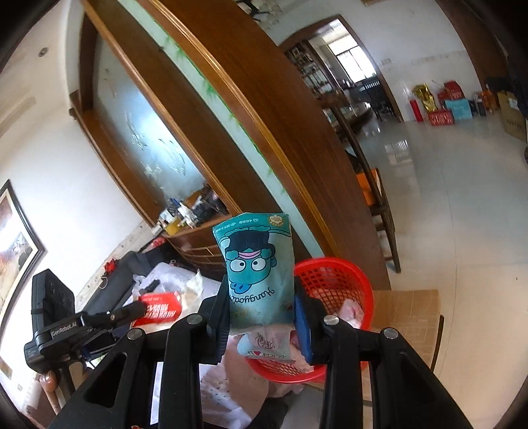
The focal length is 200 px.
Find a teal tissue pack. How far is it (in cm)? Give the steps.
Position in the image: (259, 271)
Opposite edges: (249, 212), (264, 325)
Size in the image = √((264 − 249)² + (325 − 212)²) = 114 px
Actual size ≈ 6.7 cm
Depth = focal length × actual size ÷ size in the image = 200 × 6.7 ÷ 114 = 11.8 cm
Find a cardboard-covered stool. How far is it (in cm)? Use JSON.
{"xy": [412, 313], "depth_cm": 30.2}
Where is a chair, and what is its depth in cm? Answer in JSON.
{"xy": [376, 205], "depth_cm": 81.8}
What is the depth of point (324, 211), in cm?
46.0
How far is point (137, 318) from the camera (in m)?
0.168
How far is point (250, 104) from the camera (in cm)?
33.4
